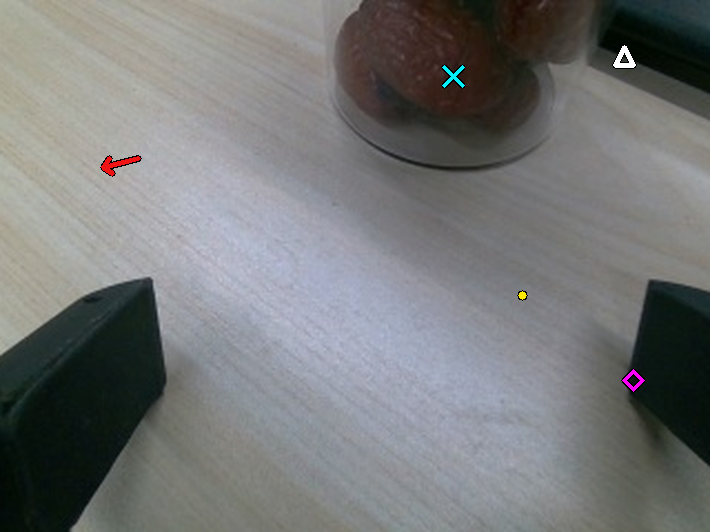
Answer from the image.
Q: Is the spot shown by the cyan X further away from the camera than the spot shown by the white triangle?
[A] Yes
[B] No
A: [B]
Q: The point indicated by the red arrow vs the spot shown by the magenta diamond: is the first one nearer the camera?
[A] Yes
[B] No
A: [B]
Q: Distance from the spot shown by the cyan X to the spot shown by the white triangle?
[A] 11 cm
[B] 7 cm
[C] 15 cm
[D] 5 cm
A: [B]
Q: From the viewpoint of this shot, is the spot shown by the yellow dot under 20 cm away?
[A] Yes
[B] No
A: [A]
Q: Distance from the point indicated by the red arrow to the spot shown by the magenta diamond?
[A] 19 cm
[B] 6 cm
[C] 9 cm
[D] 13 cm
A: [D]
